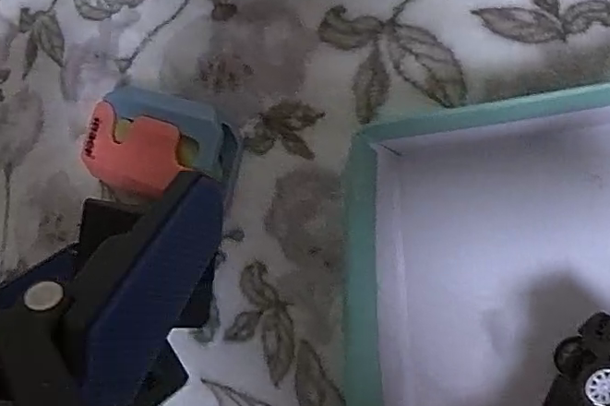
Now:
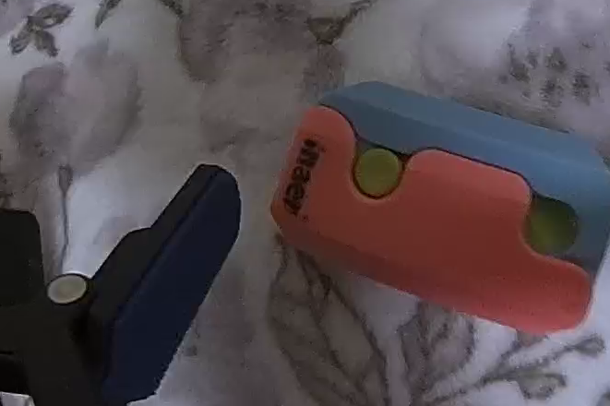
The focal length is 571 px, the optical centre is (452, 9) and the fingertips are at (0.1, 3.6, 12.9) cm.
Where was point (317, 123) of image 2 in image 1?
[99, 109]
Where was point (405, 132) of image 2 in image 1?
[134, 109]
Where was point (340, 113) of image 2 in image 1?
[108, 103]
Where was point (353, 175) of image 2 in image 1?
[112, 133]
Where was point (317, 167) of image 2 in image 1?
[98, 131]
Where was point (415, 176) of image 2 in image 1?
[134, 130]
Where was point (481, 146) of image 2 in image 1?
[162, 112]
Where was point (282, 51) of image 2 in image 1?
[104, 79]
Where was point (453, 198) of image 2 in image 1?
[147, 140]
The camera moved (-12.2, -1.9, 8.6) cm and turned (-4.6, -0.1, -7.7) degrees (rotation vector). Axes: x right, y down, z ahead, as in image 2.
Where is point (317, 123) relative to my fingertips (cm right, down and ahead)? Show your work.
In image 1: (99, 109)
Lens distortion: too large to triangulate
Depth ~ 11.9 cm
Right of the camera = (x - centre x) * depth / focal length = (317 - 452) * 11.9 / 571 = -2.8 cm
Down from the camera = (y - centre y) * depth / focal length = (123 - 9) * 11.9 / 571 = 2.4 cm
Offset = (right, down, depth) - fingertips = (-2.8, 2.4, 11.9) - (0.1, 3.6, 12.9) = (-2.9, -1.2, -1.0) cm
Would the fingertips close on that exact spot? maybe
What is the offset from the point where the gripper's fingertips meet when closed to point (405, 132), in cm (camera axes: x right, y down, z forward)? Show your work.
In image 1: (134, 109)
Lens distortion: too large to triangulate
Depth ~ 11.8 cm
Right of the camera = (x - centre x) * depth / focal length = (405 - 452) * 11.8 / 571 = -1.0 cm
Down from the camera = (y - centre y) * depth / focal length = (132 - 9) * 11.8 / 571 = 2.5 cm
Offset = (right, down, depth) - fingertips = (-1.0, 2.5, 11.8) - (0.1, 3.6, 12.9) = (-1.1, -1.1, -1.1) cm
Would the fingertips close on that exact spot? maybe
